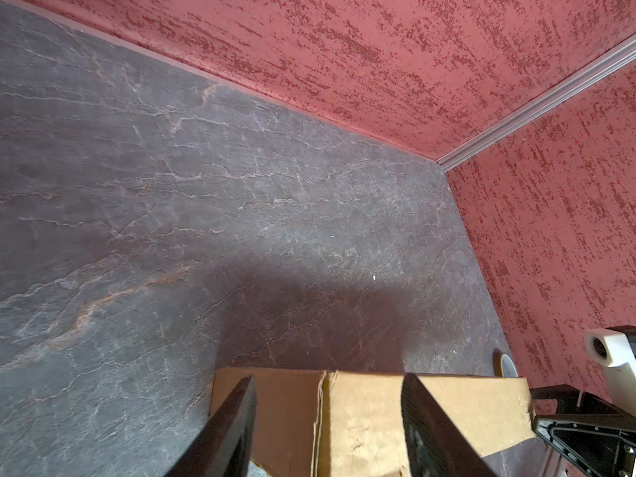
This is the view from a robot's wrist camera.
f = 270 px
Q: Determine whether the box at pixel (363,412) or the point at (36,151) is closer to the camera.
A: Looks like the box at pixel (363,412).
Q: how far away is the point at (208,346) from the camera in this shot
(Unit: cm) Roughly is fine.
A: The point at (208,346) sits about 26 centimetres away.
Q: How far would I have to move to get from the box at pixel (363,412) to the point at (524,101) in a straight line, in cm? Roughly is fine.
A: They're about 81 centimetres apart.
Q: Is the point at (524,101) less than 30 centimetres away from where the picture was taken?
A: no
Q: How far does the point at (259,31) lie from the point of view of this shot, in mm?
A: It's about 353 millimetres away.
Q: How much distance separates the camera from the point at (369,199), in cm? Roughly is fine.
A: Estimated at 50 centimetres.
